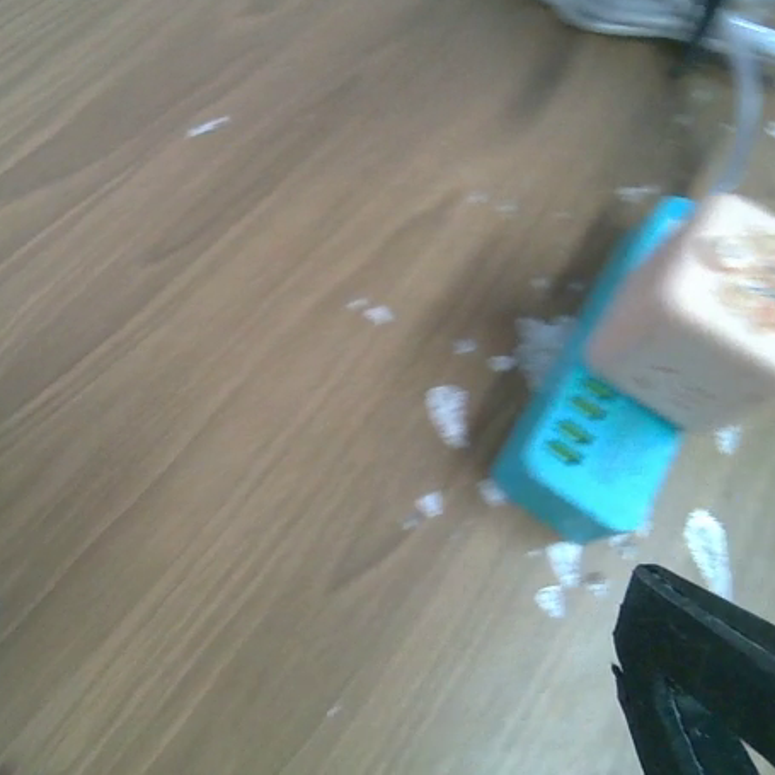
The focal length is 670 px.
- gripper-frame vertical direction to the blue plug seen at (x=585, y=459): Down.
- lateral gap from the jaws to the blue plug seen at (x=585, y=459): 11 cm right.
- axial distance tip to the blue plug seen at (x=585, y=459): 14 cm.
